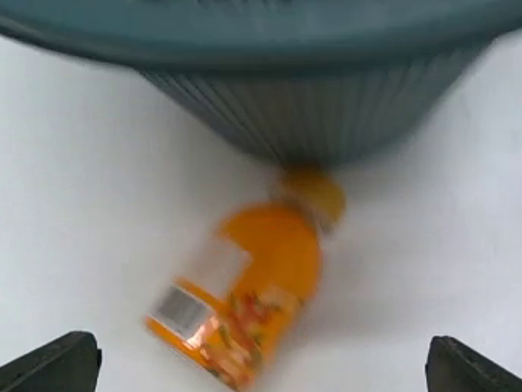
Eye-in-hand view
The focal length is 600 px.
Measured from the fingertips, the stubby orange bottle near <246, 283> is 13cm away.
